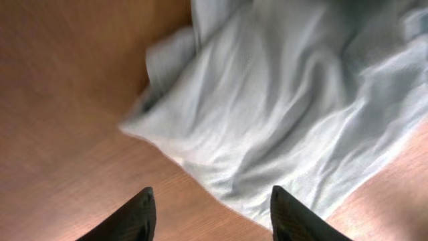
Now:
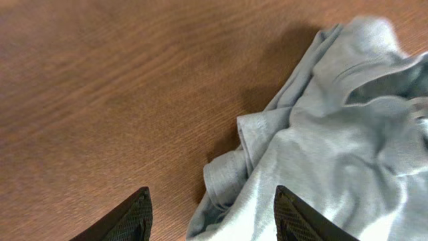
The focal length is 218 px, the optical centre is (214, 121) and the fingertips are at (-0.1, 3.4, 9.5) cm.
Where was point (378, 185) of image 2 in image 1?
[341, 75]
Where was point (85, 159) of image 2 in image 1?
out of view
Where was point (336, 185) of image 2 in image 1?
[297, 70]
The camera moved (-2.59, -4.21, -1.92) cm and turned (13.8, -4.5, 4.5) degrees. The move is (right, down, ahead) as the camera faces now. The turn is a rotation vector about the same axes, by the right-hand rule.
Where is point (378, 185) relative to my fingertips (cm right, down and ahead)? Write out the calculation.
Match in image 1: (341, 75)
Lens distortion: small
Corrected for the turn = (341, 75) rotated by (-13.8, 4.5, -4.5) degrees = (359, 117)
Shift in y = 117 - 185 = -68 px
Pixels from centre = 117 - 121 = -4 px
Depth = (focal length × move down - pixels from centre × move ahead) / shift = (218 × (-4.21) - (-4) × (-1.92)) / (-68) = (-917.78 - 7.68) / (-68) = -925.46 / (-68) = 13.6 cm
Right of the camera ≈ 10.4 cm
Down from the camera ≈ 4.1 cm
Offset = (right, down, depth) - fingertips = (10.4, 4.1, 13.6) - (-0.1, 3.4, 9.5) = (10.5, 0.7, 4.1) cm
Between the fingers? no
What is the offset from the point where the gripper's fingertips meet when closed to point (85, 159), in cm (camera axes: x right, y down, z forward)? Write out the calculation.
Match in image 1: out of view, so can't triangulate
Estimated depth ≈ 17.8 cm
Right of the camera ≈ -10.7 cm
Down from the camera ≈ 3.2 cm
Offset = (right, down, depth) - fingertips = (-10.7, 3.2, 17.8) - (-0.1, 3.4, 9.5) = (-10.6, -0.2, 8.3) cm
Between the fingers? no
